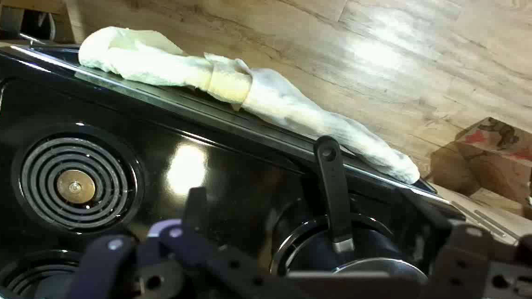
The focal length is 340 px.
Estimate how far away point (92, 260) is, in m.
0.100
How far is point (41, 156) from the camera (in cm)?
47.4
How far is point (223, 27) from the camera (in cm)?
128.5
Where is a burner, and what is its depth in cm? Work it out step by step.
Pixel: (77, 184)
Endpoints: (25, 159), (125, 209)
Apparent size = √((125 - 25)² + (209 - 159)²) = 112 px
Real size ≈ 15.3 cm
Depth = focal length × real size / apparent size = 340 × 15.3 / 112 = 46.4 cm
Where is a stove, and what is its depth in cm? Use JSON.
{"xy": [97, 146], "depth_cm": 48.0}
